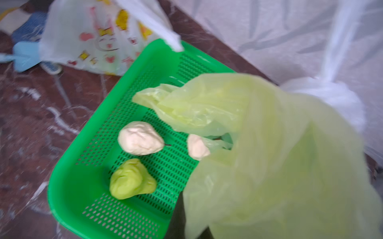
The distance from the camera to the knot located at (324, 78) is 23.8 centimeters.
Seen from the wrist camera, the knot located at (324, 78) is offset from the fingertips by 24.2 centimeters to the right.
